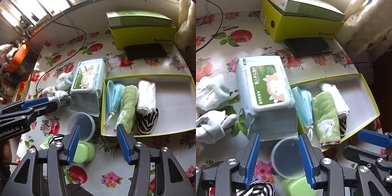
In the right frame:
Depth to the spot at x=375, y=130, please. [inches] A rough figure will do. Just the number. 14
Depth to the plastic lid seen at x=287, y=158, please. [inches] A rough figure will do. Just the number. 7
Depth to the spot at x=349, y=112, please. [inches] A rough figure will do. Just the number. 13
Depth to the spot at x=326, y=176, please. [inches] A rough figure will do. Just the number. 3
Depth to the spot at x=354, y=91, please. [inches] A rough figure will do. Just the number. 15
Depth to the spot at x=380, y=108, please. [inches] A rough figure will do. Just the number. 36
